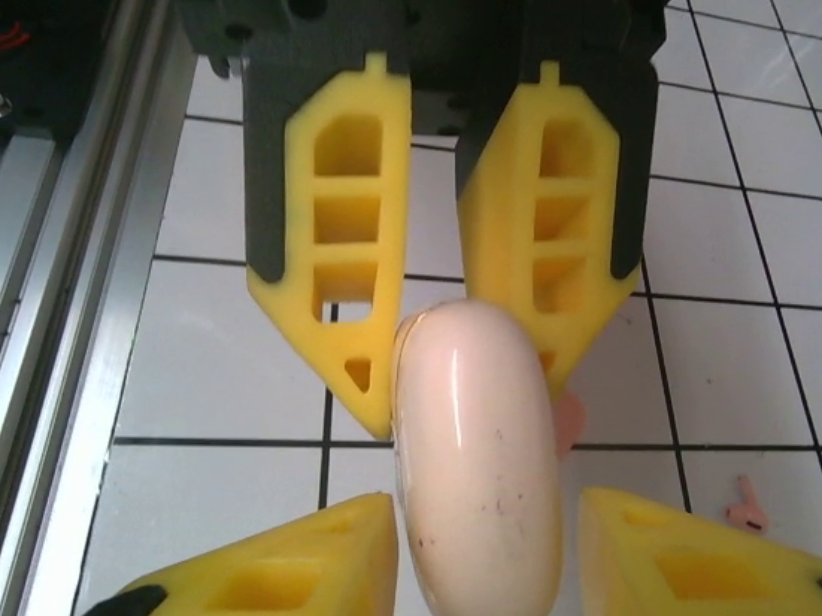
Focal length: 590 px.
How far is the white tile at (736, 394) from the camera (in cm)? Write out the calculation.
Physical span ≈ 9.2 cm
Edge pixels: (720, 305), (745, 443)
Apparent span = sqrt((745 - 720)^2 + (443 - 305)^2) = 140 px
Distance from the camera = focal length * physical span / apparent span = 590 * 9.2 / 140 = 38.8 cm
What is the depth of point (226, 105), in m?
0.372
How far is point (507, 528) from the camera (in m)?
0.078
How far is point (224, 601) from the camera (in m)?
0.065
